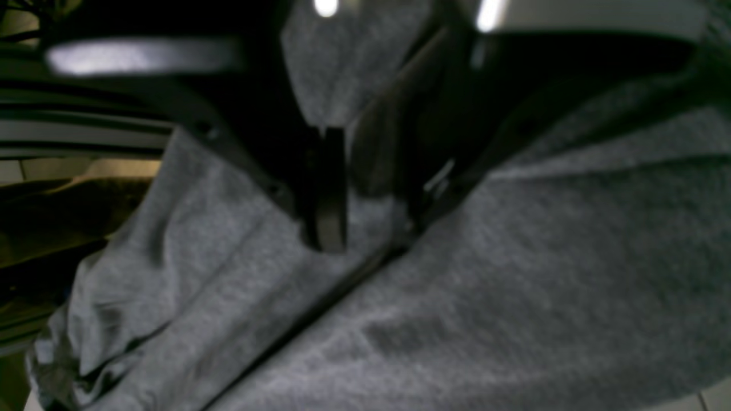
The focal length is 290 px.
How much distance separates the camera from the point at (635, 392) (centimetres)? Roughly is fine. 10 cm
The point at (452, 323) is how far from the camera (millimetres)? 120 mm
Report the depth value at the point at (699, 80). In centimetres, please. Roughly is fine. 9 cm
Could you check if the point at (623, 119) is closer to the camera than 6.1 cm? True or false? false
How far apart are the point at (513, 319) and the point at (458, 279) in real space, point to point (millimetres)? 23 mm
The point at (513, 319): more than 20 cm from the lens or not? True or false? false
